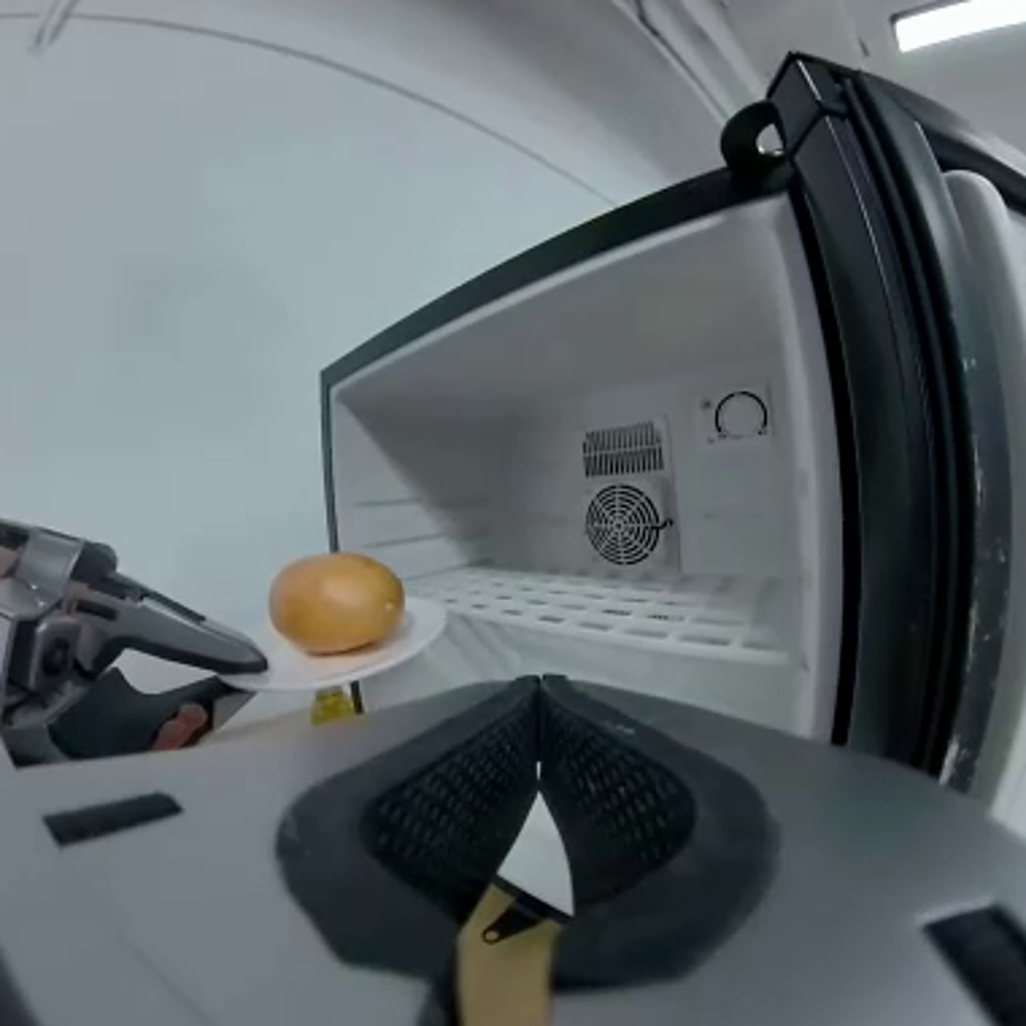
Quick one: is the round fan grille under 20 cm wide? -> Yes
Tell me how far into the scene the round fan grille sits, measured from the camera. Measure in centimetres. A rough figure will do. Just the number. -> 39
